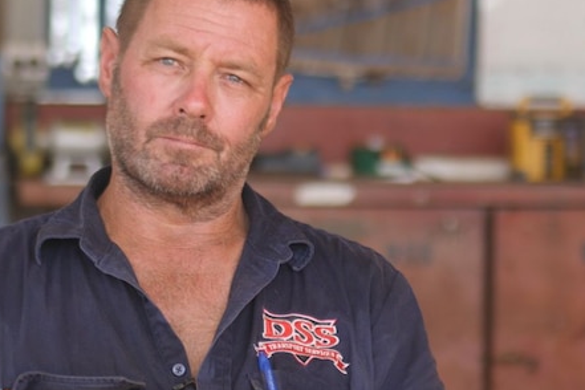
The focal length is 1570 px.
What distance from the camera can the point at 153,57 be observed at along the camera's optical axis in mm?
2167

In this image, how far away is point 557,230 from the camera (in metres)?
4.70

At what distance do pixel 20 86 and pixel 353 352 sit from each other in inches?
130

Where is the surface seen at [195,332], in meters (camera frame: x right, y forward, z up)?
(-0.13, 2.10, -0.18)

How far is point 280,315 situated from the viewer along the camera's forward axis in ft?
6.96

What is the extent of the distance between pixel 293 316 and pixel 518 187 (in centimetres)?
265

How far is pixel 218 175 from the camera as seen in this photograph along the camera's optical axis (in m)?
2.16

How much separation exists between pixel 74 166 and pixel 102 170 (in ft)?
8.10

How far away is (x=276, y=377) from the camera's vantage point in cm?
205

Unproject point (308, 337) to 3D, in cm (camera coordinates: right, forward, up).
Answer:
(2, 210, -19)

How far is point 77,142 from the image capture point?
15.8ft

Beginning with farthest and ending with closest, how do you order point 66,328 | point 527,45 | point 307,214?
point 527,45 > point 307,214 > point 66,328

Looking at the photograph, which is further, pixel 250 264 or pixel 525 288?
pixel 525 288

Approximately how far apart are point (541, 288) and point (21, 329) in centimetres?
290

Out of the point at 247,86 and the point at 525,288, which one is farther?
the point at 525,288

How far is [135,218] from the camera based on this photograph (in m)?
2.20

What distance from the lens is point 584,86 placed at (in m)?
5.51

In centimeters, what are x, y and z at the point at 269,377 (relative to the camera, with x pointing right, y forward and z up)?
(-3, 205, -24)

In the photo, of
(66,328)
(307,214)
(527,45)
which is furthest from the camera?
(527,45)

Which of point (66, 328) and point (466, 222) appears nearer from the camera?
point (66, 328)

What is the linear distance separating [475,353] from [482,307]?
14cm

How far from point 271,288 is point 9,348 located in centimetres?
38

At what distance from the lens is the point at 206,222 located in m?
2.21
